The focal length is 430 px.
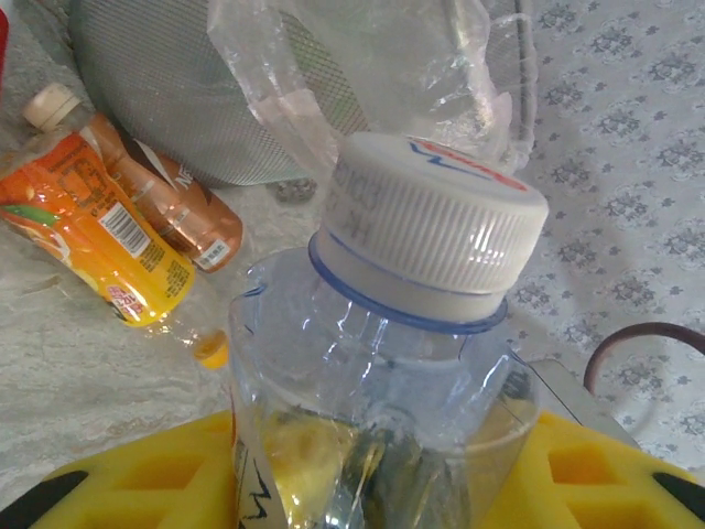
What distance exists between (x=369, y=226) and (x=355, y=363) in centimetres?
2.2

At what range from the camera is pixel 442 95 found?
192mm

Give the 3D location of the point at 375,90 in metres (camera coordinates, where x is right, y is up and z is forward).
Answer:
(0.008, 0.082, 0.203)

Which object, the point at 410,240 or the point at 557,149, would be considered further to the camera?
the point at 557,149

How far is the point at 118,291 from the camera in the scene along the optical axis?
0.28 m

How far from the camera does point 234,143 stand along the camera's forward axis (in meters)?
0.31

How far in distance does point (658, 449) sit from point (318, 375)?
26.46 inches

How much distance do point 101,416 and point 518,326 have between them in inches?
21.68

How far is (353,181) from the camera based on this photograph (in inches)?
2.83

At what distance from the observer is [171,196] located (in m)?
0.31

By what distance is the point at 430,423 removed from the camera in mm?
66

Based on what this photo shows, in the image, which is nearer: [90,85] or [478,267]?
[478,267]

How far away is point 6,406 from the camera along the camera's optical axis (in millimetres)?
262

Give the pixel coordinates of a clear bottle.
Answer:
[364, 364]

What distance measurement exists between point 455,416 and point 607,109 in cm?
66.9

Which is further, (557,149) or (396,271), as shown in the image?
(557,149)

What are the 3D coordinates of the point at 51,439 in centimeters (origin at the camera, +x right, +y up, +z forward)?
(-20.2, -11.5, 28.2)

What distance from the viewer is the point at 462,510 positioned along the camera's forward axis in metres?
0.06
